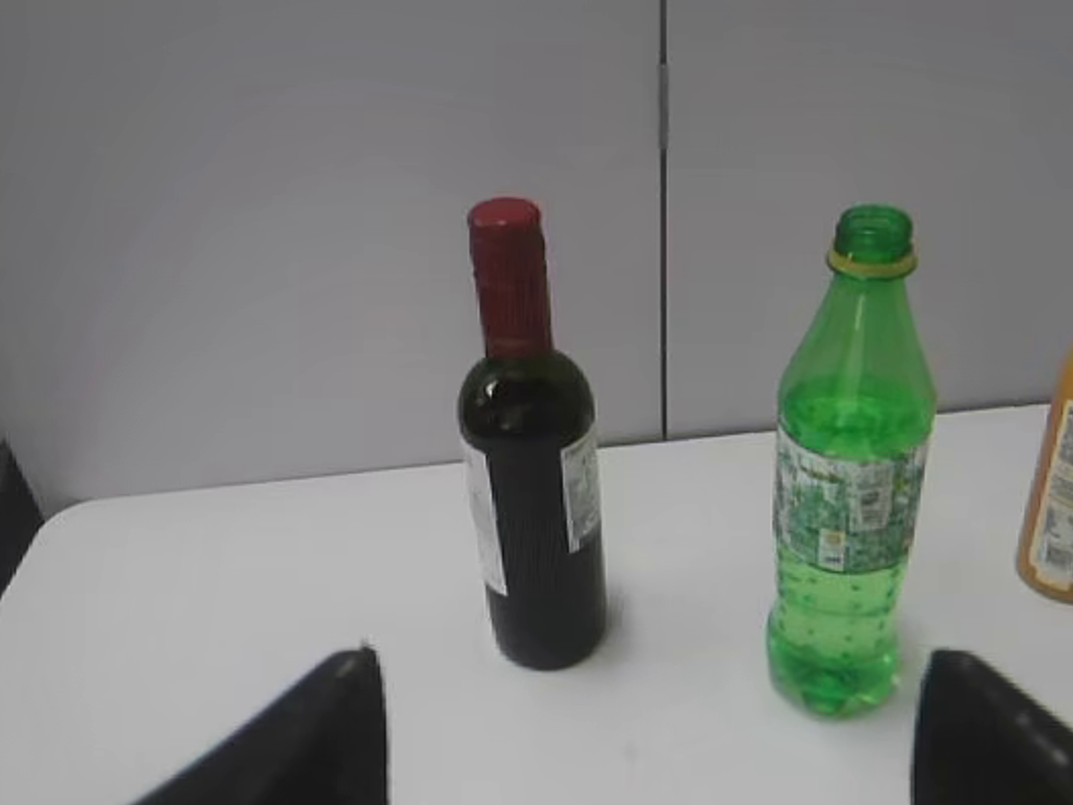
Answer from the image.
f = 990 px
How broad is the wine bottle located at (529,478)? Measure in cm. About 5.6 centimeters.
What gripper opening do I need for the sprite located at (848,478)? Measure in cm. About 5.6 centimeters.
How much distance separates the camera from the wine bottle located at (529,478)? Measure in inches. About 16.4 inches.
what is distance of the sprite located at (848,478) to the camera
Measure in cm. About 36.3 centimeters.
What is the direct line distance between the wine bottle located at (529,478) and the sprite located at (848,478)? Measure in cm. About 13.2 centimeters.
